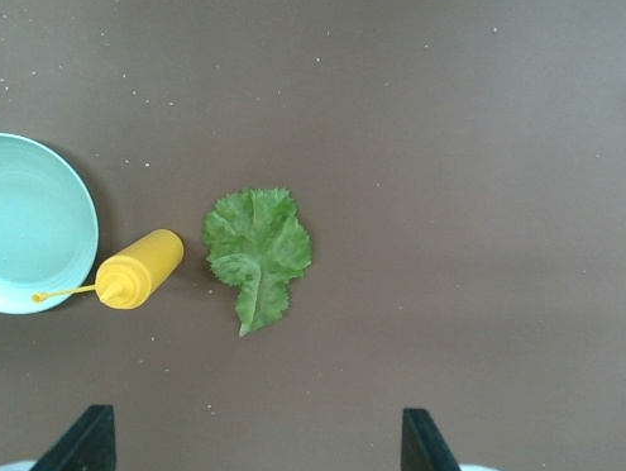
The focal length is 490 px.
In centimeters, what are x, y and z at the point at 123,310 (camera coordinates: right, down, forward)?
(-22.2, 8.8, 56.2)

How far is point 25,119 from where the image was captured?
1.703 feet

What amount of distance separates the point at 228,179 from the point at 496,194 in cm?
29.7

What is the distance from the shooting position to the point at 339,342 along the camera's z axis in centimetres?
57.6

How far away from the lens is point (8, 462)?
596 mm

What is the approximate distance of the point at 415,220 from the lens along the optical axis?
55.2cm

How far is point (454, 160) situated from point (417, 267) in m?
0.126

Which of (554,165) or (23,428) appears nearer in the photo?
(554,165)

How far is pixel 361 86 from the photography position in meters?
0.523

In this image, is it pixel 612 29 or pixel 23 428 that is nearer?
pixel 612 29

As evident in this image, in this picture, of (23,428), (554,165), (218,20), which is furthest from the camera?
(23,428)

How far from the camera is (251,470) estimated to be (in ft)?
1.986

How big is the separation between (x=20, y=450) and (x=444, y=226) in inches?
23.08

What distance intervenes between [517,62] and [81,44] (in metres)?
0.461

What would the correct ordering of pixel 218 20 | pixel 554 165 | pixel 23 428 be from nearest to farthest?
pixel 218 20 → pixel 554 165 → pixel 23 428

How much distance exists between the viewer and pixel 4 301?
536 mm

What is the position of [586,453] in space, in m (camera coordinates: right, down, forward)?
(0.339, 0.271, 0.612)

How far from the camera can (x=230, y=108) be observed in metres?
0.524

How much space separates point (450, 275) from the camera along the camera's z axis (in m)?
0.564

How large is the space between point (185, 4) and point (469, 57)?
302 millimetres

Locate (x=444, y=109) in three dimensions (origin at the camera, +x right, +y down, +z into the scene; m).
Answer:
(0.140, -0.135, 0.530)

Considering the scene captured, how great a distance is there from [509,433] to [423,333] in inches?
6.82
